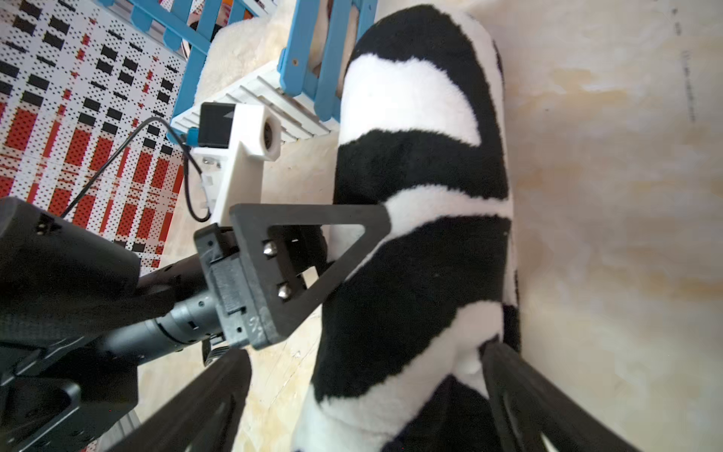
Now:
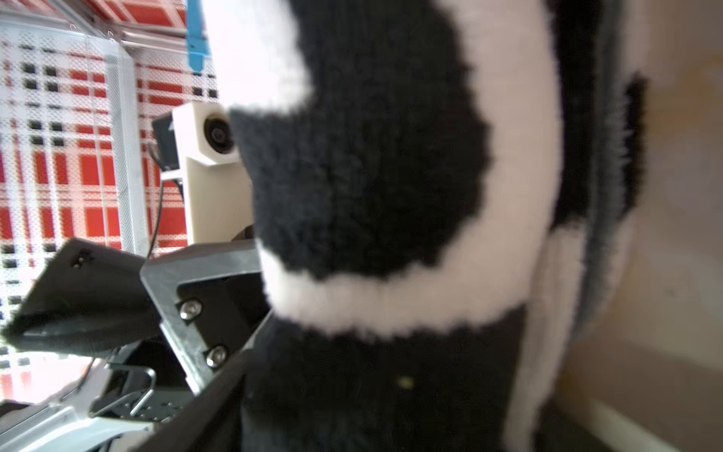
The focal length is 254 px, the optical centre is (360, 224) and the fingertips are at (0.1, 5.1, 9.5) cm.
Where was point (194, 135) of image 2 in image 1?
[258, 129]
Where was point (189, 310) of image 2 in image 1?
[273, 248]
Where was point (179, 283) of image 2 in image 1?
[271, 225]
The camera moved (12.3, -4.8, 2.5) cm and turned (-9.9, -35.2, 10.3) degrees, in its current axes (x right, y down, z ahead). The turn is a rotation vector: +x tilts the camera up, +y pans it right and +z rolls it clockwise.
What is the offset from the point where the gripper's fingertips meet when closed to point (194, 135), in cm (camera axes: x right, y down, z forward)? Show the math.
In image 1: (258, 129)
Lens distortion: small
With the camera's turn undone = (258, 129) rotated by (9.9, 35.2, -10.3) degrees = (399, 89)
Shift in x = 399 - 194 = 205 px
Pixels from centre = 399 - 360 = 39 px
Depth = (focal length · move right - pixels from centre · move ahead) / shift = (254 · 12.3 - 39 · 2.5) / 205 = (3124.2 - 97.5) / 205 = 3026.7 / 205 = 14.8 cm
Right of the camera ≈ -9.8 cm
Down from the camera ≈ -4.8 cm
From the fingertips = (right, down, depth) - fingertips = (-9.8, -4.8, 14.8) - (0.1, 5.1, 9.5) = (-9.9, -9.9, 5.3) cm
Between the fingers? no
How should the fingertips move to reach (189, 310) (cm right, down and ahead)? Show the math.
In image 1: (273, 248)
Lens distortion: small
With the camera's turn undone = (273, 248) rotated by (9.9, 35.2, -10.3) degrees = (435, 203)
Shift in x = 435 - 189 = 246 px
Pixels from centre = 435 - 360 = 75 px
Depth = (focal length · move right - pixels from centre · move ahead) / shift = (254 · 12.3 - 75 · 2.5) / 246 = (3124.2 - 187.5) / 246 = 2936.7 / 246 = 11.9 cm
Right of the camera ≈ -8.1 cm
Down from the camera ≈ 3.8 cm
From the fingertips = (right, down, depth) - fingertips = (-8.1, 3.8, 11.9) - (0.1, 5.1, 9.5) = (-8.2, -1.3, 2.4) cm
Between the fingers? no
